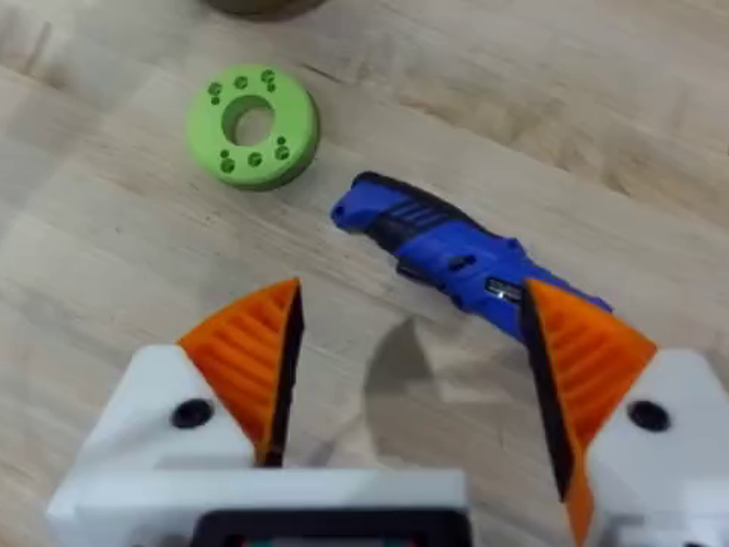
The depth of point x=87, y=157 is 424 mm.
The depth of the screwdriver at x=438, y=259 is 335 mm.
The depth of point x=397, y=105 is 393 mm.
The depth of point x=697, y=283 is 344 mm.
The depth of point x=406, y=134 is 389 mm.
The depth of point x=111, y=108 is 427 mm.
